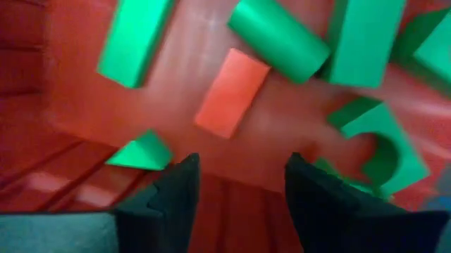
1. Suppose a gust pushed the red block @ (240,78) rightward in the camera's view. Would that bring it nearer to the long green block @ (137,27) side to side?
No.
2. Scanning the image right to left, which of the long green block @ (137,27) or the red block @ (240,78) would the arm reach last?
The long green block.
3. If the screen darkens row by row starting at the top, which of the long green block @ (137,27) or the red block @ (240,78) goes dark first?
The long green block.
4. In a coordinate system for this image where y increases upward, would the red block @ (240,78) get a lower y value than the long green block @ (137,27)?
Yes.
